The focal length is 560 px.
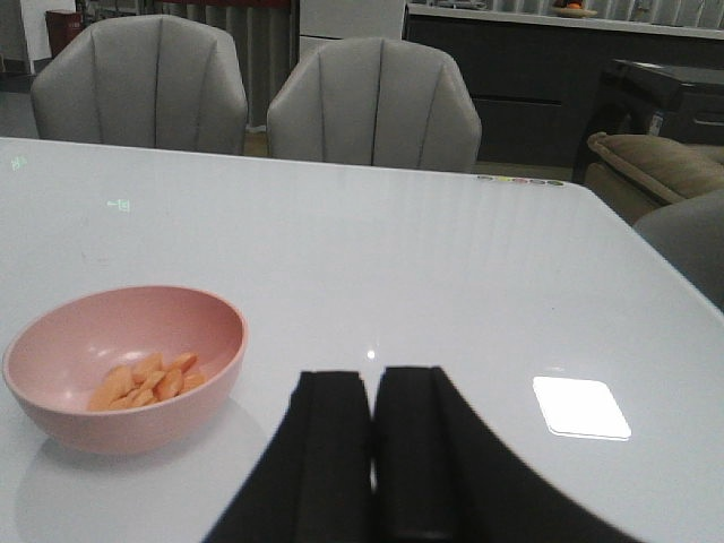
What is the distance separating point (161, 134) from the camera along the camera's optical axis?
138.4 cm

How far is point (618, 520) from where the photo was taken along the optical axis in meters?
0.324

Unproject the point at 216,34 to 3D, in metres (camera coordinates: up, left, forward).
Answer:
(0.533, 0.338, 1.336)

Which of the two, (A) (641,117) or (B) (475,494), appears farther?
(A) (641,117)

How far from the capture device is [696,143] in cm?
166.5

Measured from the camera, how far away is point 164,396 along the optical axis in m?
0.361

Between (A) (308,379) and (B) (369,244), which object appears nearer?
(A) (308,379)

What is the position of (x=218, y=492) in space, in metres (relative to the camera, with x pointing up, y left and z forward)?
(-0.133, 0.079, 0.319)

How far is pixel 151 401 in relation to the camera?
357 millimetres

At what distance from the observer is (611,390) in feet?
1.425

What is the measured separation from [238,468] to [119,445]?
0.070 meters

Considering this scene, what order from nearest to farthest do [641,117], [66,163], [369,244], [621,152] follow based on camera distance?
[369,244], [66,163], [621,152], [641,117]

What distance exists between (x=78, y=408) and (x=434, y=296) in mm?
321

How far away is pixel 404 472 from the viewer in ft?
0.269

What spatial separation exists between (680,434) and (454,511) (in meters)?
0.394

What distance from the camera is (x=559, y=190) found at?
0.890m

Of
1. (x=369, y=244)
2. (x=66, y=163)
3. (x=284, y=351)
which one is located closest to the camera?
(x=284, y=351)

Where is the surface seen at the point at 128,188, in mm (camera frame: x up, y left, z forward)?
(93, 307, 747)

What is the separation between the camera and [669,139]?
65.87 inches

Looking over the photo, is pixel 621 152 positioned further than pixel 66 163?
Yes

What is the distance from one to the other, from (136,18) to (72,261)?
40.73 inches

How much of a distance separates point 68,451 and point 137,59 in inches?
47.85

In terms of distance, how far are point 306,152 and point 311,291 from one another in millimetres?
807
